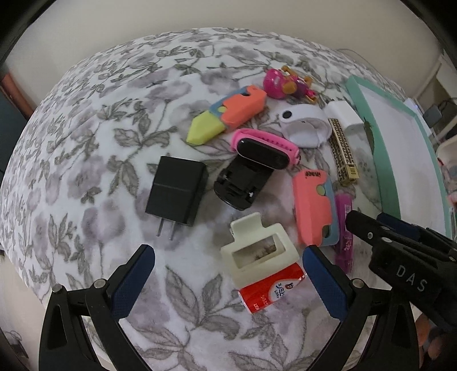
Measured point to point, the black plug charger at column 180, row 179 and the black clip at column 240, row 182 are 1.9 inches apart.
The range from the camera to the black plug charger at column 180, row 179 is 5.4 inches.
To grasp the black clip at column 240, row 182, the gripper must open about 1.3 inches.
